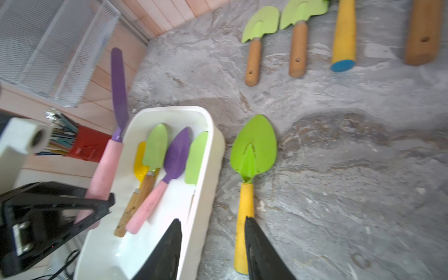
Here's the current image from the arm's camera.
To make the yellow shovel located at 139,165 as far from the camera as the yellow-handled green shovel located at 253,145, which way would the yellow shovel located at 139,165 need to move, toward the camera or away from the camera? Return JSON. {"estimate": "toward the camera"}
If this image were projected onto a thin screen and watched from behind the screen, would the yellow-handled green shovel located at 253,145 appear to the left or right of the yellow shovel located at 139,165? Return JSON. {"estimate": "left"}
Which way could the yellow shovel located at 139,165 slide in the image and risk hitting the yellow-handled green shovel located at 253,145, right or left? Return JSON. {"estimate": "right"}
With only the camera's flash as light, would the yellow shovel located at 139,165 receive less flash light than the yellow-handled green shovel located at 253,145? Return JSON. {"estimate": "yes"}
